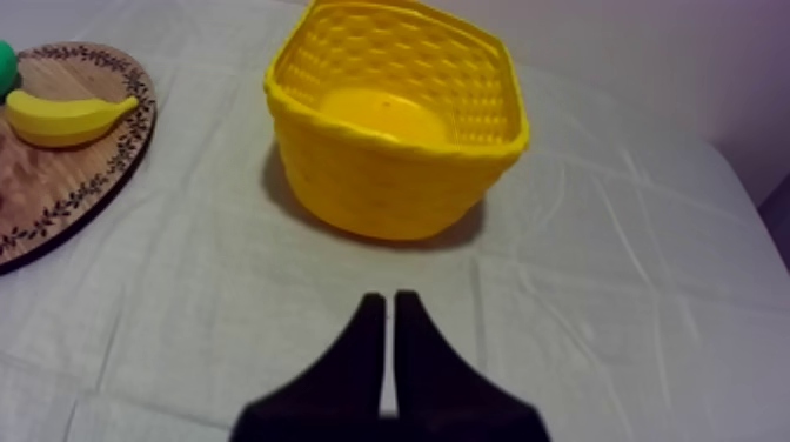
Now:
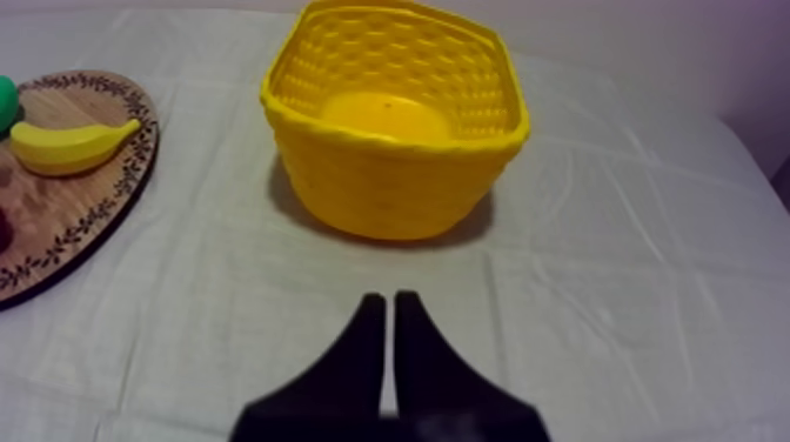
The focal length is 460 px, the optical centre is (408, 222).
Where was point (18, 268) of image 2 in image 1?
[4, 238]
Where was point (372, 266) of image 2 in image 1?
[360, 263]
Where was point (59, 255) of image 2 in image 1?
[47, 228]
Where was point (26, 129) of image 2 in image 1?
[22, 98]
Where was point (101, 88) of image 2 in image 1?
[101, 63]
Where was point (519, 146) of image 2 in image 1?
[517, 156]
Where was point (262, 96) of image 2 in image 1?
[266, 84]
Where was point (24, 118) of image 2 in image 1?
[21, 86]
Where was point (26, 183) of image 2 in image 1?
[18, 153]
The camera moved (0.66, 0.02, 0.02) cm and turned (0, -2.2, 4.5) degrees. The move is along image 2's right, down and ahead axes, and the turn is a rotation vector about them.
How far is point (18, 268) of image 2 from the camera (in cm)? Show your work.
In image 1: (4, 238)
Lens distortion: too large to triangulate
Estimated depth ≈ 23.7 cm
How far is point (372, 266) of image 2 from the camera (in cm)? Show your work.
In image 1: (360, 263)
Lens distortion: small
Without the rotation = (360, 263) rotated by (0, 2.2, -4.5) degrees = (381, 266)
Shift in x = 381 − 372 = 9 px, too small to triangulate
Estimated depth ≈ 31.9 cm
